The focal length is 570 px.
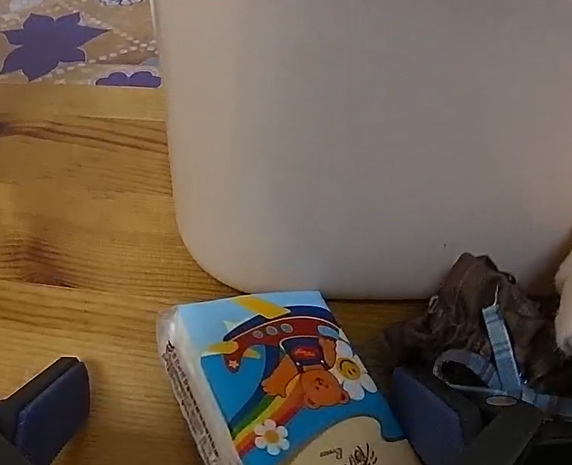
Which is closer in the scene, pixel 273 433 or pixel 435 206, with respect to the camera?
pixel 273 433

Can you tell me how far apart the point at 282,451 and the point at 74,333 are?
8.3cm

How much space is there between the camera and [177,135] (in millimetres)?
146

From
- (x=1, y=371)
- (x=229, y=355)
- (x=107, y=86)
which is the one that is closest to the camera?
(x=229, y=355)

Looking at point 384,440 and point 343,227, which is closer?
point 384,440

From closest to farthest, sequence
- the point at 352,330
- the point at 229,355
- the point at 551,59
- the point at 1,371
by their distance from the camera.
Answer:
1. the point at 551,59
2. the point at 229,355
3. the point at 1,371
4. the point at 352,330

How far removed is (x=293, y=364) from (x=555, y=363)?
6.8 centimetres

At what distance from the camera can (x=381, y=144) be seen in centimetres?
12.3

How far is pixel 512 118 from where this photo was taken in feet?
0.383

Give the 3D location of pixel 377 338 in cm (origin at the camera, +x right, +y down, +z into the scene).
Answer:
(2.9, 3.3, 17.5)

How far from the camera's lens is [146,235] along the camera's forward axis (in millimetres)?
196

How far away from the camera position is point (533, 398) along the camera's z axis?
5.25 inches

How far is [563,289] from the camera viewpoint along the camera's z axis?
0.436 feet

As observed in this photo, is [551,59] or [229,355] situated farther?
[229,355]

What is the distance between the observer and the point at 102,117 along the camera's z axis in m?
0.243

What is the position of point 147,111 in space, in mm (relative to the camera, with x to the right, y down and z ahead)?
(-62, -55, 249)

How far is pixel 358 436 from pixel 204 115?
8.1 cm

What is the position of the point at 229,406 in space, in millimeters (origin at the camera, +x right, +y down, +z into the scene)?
(-12, 38, 121)

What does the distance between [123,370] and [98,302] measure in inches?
1.08

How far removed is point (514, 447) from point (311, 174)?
7.5 cm

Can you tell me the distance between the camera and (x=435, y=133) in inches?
4.73

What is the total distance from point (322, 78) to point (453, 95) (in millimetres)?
28

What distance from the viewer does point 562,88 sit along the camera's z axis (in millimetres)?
110
